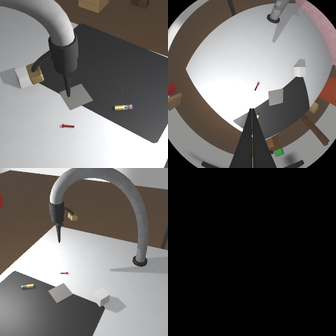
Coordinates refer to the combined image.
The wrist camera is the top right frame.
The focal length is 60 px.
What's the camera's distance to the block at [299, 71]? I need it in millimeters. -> 267 mm
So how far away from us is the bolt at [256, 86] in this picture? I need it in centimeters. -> 32.5 cm
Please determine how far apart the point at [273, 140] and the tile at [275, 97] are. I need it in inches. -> 71.9 in
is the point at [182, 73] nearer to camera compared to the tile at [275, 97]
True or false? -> false
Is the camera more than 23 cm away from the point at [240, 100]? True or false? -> true
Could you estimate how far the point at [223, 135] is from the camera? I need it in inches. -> 60.9 in
